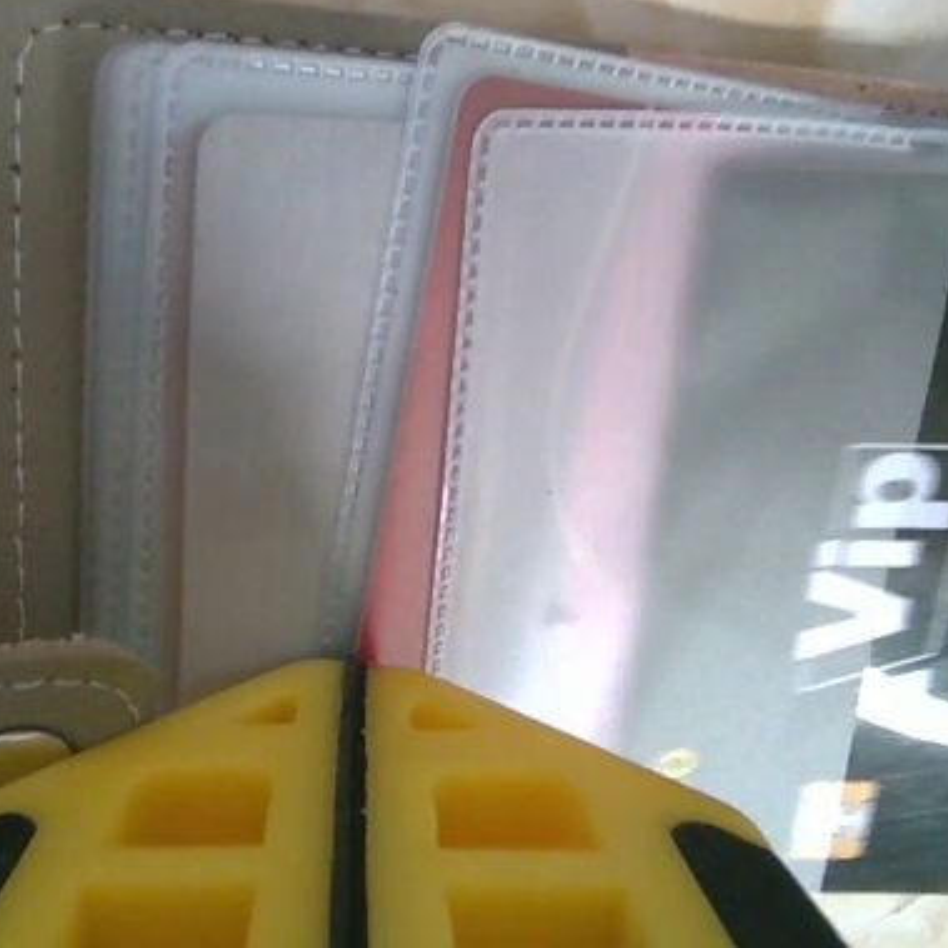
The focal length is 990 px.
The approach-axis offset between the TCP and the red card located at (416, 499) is 0.2 in.
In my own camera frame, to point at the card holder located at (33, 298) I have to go up.
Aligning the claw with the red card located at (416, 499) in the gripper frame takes 0.2 in to the right and 0.8 in up.
